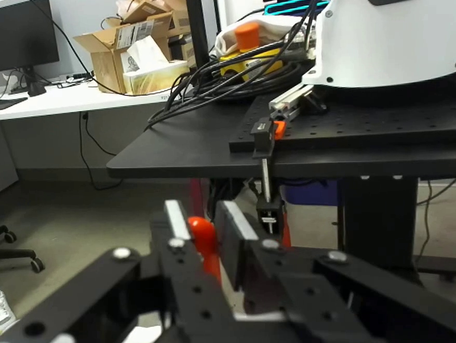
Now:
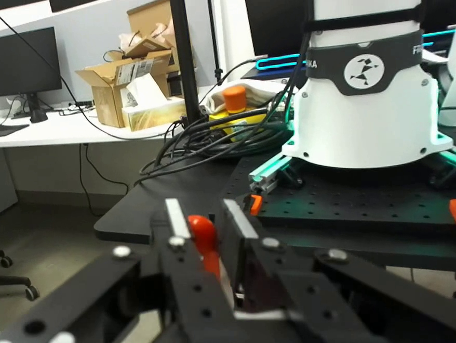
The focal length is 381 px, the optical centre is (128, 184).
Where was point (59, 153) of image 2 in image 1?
[59, 129]
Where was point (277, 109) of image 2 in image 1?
[295, 39]
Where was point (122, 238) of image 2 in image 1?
[137, 174]
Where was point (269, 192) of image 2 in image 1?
[292, 119]
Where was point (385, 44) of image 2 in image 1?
out of view
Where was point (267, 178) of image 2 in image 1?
[289, 105]
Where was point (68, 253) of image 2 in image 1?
[72, 227]
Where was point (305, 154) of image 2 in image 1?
[329, 79]
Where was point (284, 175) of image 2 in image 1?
[307, 100]
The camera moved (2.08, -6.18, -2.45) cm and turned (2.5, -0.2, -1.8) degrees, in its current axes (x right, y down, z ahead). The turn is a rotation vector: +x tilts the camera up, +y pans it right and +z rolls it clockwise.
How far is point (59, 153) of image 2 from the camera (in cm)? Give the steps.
Same point in image 1: (59, 129)
Lens distortion: small
Corrected for the turn = (59, 129) rotated by (-2.5, 0.2, 1.8) degrees = (62, 144)
Shift in y = 144 − 153 = -9 px, too small to triangulate
Depth by eye ≈ 260.3 cm
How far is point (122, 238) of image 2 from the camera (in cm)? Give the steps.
Same point in image 1: (137, 174)
Lens distortion: small
Corrected for the turn = (137, 174) rotated by (-2.5, 0.2, 1.8) degrees = (138, 191)
Shift in y = 191 − 238 = -47 px
Pixels from centre = 191 − 184 = 7 px
Depth = (focal length × move down − pixels from centre × move ahead) / shift = (381 × (-6.18) − 7 × (-2.45)) / (-47) = (-2354.58 − (-17.15)) / (-47) = -2337.43 / (-47) = 49.7 cm
